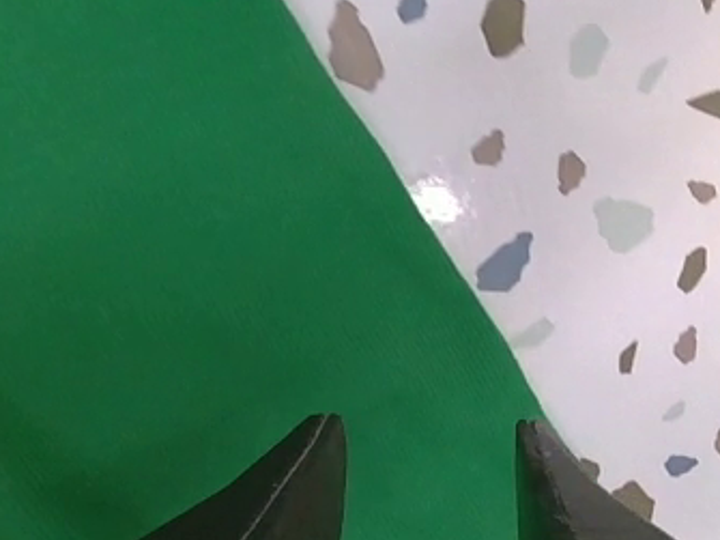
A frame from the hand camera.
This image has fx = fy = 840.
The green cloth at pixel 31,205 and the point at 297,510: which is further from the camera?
The green cloth at pixel 31,205.
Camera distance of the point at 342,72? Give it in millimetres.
Around 199 millimetres.
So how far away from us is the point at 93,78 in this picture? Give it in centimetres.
Around 18.2 centimetres.
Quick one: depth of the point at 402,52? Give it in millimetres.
Around 202 millimetres.
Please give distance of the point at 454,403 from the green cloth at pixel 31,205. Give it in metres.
Around 0.110 metres.
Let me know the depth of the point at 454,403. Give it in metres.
Around 0.219 metres.
